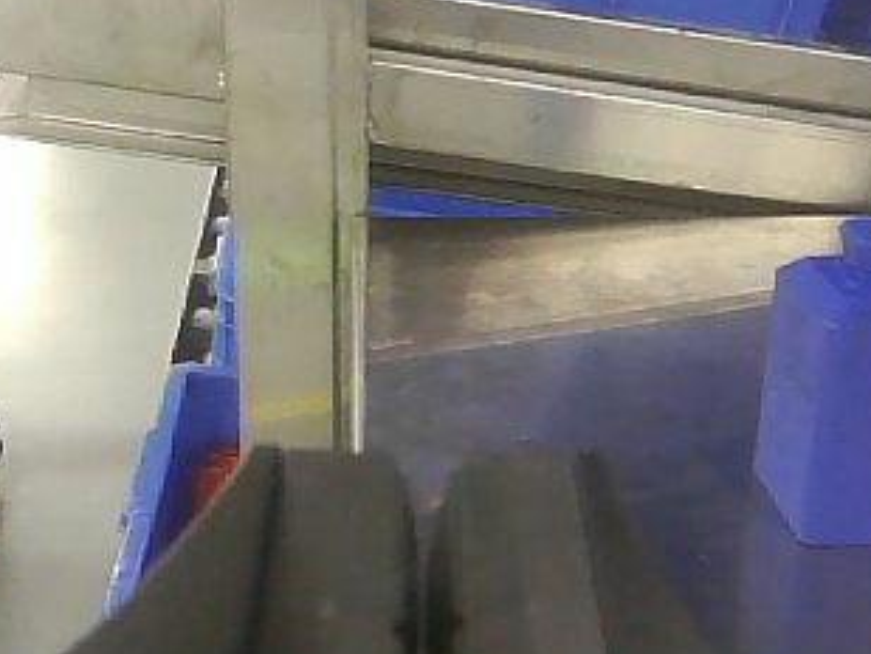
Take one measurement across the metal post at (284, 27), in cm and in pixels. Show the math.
Real span ≈ 6.1 cm
Opposite edges: (226, 28), (364, 27)
Apparent span = sqrt((364 - 226)^2 + (28 - 27)^2) = 138 px
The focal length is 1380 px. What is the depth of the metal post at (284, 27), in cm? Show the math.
Distance from the camera = focal length * real span / apparent span = 1380 * 6.1 / 138 = 61.0 cm
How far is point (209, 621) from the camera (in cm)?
8.6
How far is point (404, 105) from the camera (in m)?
0.640
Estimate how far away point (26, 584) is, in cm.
169.9
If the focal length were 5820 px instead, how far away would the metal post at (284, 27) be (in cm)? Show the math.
Distance from the camera = focal length * real span / apparent span = 5820 * 6.1 / 138 = 257.3 cm
